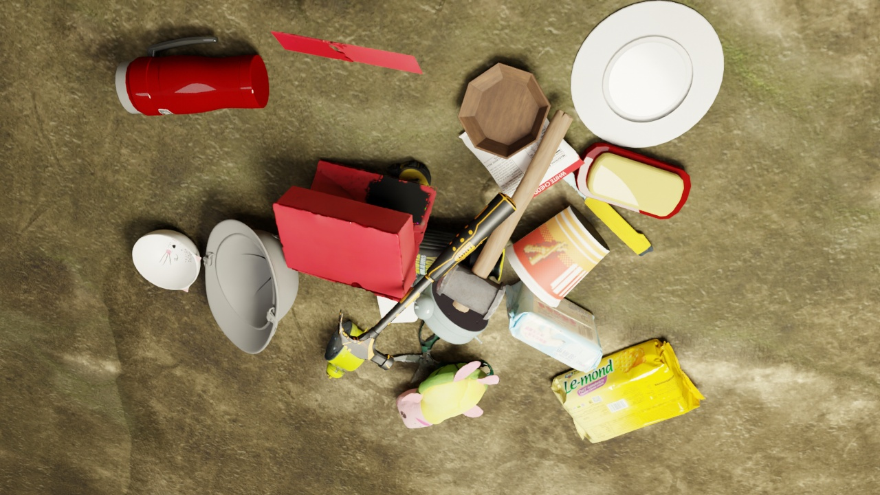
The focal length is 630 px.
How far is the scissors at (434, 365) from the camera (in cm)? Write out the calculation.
Edge pixels: (420, 323), (492, 370)
Physical size across the view: about 16.3 cm
Size in the image = sqrt((492 - 420)^2 + (370 - 323)^2) = 86 px
Depth = focal length * physical size / size in the image = 630 * 16.3 / 86 = 119.4 cm
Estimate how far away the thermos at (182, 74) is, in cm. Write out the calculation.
Edge pixels: (114, 82), (266, 69)
Physical size across the view: about 22.2 cm
Size in the image = sqrt((266 - 114)^2 + (82 - 69)^2) = 153 px
Depth = focal length * physical size / size in the image = 630 * 22.2 / 153 = 91.4 cm
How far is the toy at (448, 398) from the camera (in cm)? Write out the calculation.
Edge pixels: (396, 401), (499, 381)
Physical size across the view: about 19.6 cm
Size in the image = sqrt((499 - 396)^2 + (401 - 381)^2) = 105 px
Depth = focal length * physical size / size in the image = 630 * 19.6 / 105 = 117.6 cm
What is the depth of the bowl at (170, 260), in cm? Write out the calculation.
Edge pixels: (132, 259), (201, 259)
Physical size across the view: about 12.2 cm
Size in the image = 201 - 132 = 69 px
Depth = focal length * physical size / size in the image = 630 * 12.2 / 69 = 111.4 cm
